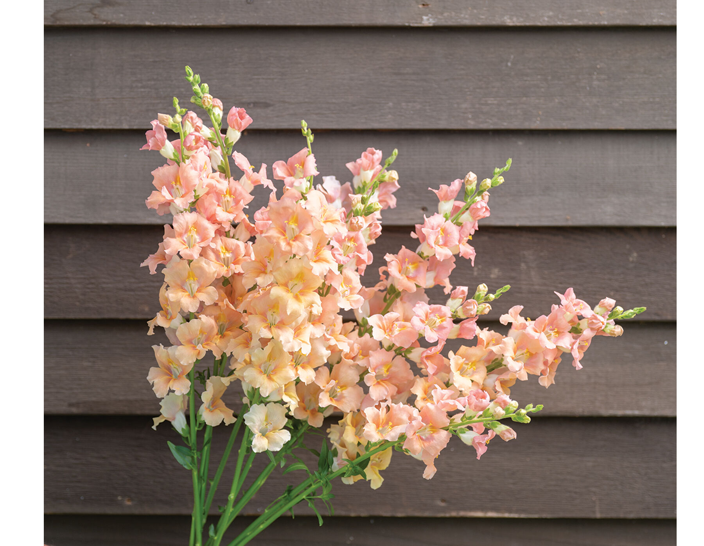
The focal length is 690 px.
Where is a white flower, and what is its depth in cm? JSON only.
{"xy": [267, 426], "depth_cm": 69.7}
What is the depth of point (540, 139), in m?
0.98
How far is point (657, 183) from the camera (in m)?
0.97
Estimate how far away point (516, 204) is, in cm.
97.5
